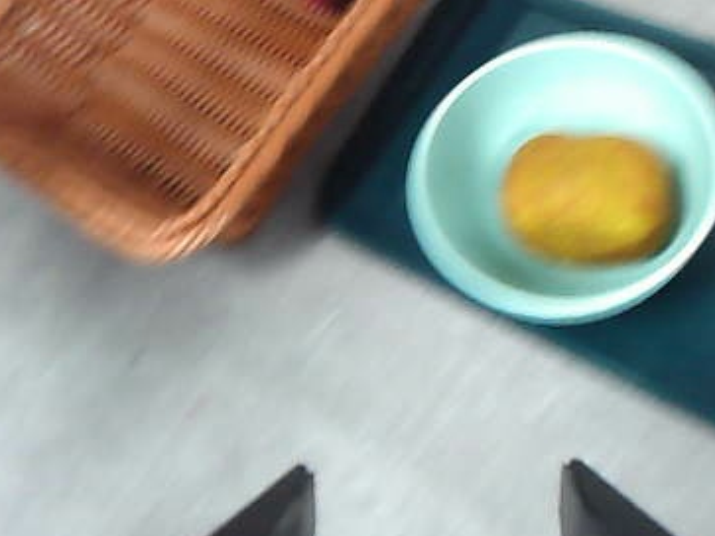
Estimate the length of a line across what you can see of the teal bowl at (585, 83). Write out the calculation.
True size ≈ 12.3 cm
Opposite edges: (456, 289), (682, 63)
Size in pixels = √((682 - 456)² + (289 - 63)²) = 320 px
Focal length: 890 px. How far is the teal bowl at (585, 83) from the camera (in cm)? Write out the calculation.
Distance = focal length · true size / size in pixels = 890 · 12.3 / 320 = 34.2 cm
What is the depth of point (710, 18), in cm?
41.8
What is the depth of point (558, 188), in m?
0.35
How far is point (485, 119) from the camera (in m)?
0.38
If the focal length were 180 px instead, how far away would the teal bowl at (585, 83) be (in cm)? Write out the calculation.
Distance = focal length · true size / size in pixels = 180 · 12.3 / 320 = 6.9 cm
